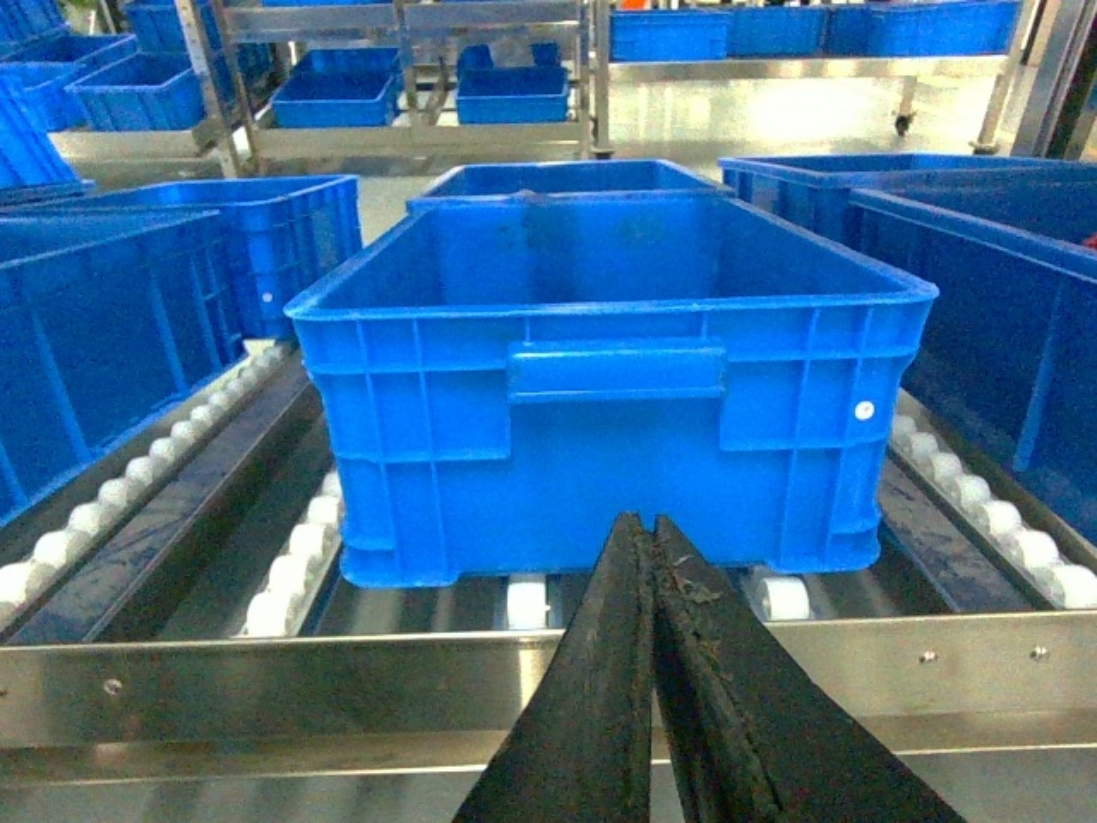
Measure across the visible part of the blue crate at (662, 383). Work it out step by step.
True size ≈ 29.8 cm
Endpoints: (322, 396), (898, 375)
Size in pixels = √((898 − 322)² + (396 − 375)²) = 576 px
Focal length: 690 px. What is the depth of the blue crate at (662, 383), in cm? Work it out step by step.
Depth = focal length × true size ÷ size in pixels = 690 × 29.8 ÷ 576 = 35.7 cm
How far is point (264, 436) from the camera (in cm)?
58.4
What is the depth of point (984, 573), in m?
0.381
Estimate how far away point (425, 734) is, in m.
0.361
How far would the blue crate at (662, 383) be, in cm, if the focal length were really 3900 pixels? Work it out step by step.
Depth = focal length × true size ÷ size in pixels = 3900 × 29.8 ÷ 576 = 201.8 cm
